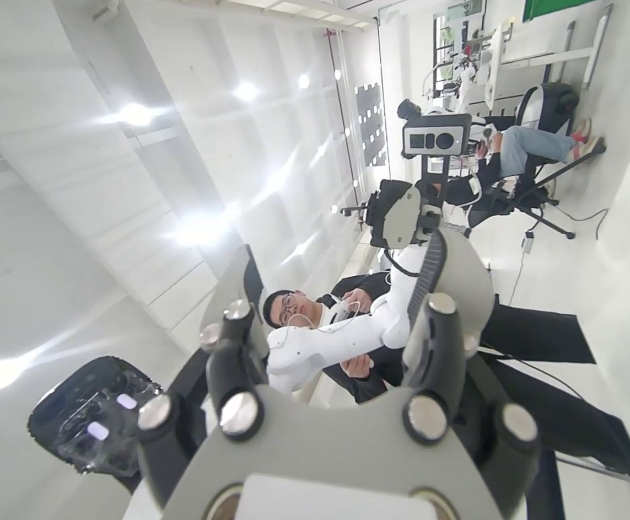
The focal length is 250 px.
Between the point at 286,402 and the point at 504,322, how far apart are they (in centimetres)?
93.0

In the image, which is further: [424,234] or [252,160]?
[252,160]

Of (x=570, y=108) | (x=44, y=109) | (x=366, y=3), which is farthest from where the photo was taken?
(x=366, y=3)

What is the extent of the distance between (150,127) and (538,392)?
380.8 cm

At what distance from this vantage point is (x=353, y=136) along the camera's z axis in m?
5.50

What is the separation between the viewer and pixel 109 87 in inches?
99.70

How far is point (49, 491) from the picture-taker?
2.58m

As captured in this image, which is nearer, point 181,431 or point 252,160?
point 181,431

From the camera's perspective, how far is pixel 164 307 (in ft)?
10.91

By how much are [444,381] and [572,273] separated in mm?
2538

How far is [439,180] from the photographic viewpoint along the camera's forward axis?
0.27 m

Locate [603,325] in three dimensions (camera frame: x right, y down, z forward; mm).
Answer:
(418, 94, 328)

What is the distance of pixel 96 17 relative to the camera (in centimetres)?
235.9

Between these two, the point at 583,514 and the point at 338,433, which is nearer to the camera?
the point at 338,433

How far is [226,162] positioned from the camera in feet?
11.32

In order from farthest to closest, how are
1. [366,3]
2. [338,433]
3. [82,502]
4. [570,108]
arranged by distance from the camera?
1. [366,3]
2. [82,502]
3. [570,108]
4. [338,433]

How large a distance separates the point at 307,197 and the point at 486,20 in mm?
4760

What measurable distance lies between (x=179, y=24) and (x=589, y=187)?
14.197 feet

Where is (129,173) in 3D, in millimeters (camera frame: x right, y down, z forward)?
(-2004, -961, 2794)

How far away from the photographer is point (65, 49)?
2248mm

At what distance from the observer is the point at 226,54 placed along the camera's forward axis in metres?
3.20

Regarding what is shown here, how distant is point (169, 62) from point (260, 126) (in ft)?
4.19

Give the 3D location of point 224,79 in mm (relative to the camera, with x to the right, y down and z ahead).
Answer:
(-1207, -2448, 3242)
